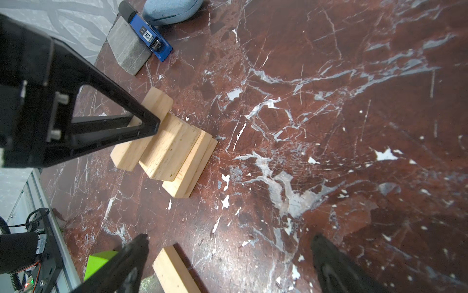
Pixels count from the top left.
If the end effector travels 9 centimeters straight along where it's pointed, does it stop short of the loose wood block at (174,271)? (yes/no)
no
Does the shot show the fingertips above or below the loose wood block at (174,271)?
above
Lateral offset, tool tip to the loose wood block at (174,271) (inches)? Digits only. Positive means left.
+2.1
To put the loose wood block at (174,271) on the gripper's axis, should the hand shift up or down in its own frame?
down
